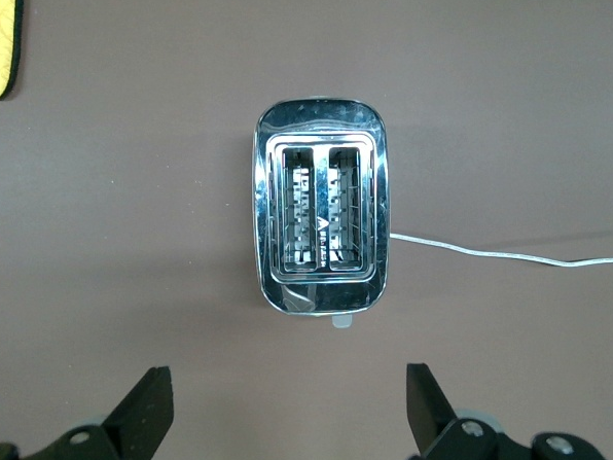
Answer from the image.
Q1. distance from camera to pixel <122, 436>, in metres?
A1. 0.116 metres

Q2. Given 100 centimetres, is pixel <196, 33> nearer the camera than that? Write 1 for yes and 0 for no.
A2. 1

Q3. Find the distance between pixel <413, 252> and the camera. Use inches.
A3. 25.0 inches

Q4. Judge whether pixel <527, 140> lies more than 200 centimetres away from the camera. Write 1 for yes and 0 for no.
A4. 0

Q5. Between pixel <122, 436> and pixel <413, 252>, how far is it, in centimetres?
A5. 56.6 centimetres

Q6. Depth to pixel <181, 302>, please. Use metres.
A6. 0.641 metres

